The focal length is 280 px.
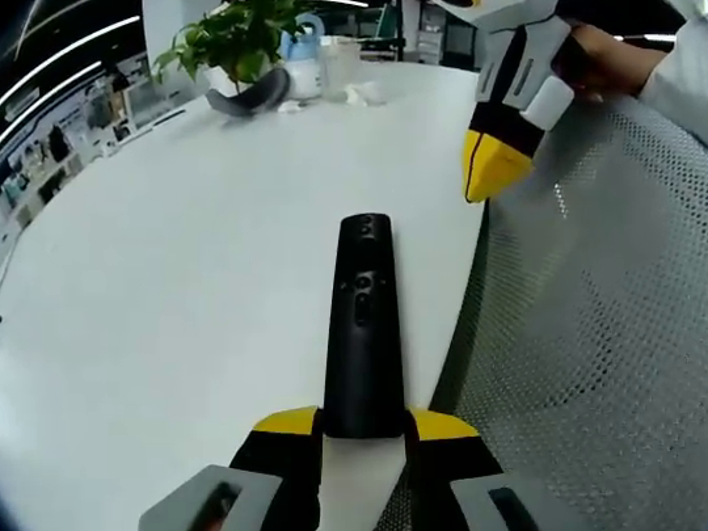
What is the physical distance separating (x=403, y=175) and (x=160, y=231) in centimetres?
26.0

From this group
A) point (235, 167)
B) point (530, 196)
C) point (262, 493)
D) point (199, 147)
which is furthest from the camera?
point (199, 147)

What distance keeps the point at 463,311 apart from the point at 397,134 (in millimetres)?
276

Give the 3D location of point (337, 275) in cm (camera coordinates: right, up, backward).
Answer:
(-0.9, -0.6, -15.8)

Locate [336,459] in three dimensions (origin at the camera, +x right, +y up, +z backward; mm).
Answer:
(-10, -91, -107)

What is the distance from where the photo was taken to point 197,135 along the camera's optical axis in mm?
443

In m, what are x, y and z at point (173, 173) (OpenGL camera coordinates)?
(-0.269, 0.136, -0.332)

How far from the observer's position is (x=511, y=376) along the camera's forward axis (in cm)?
12.9

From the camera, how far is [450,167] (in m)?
0.282

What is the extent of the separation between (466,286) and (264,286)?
13.5cm

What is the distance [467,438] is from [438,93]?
2.254 feet

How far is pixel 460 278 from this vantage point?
0.176 metres

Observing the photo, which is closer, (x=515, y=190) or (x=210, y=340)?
(x=210, y=340)

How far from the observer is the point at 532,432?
0.103 meters

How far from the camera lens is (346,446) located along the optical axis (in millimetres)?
111

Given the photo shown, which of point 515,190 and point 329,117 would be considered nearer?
point 515,190

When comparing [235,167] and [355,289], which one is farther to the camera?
[235,167]

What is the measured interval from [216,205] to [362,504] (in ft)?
0.906

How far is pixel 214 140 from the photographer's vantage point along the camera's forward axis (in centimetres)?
39.9

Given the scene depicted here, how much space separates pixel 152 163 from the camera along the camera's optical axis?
386mm

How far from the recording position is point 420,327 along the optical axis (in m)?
0.154

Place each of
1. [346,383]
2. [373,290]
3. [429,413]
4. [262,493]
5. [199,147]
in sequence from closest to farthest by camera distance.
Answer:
[262,493] < [429,413] < [346,383] < [373,290] < [199,147]

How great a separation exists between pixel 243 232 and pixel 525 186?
0.241 m
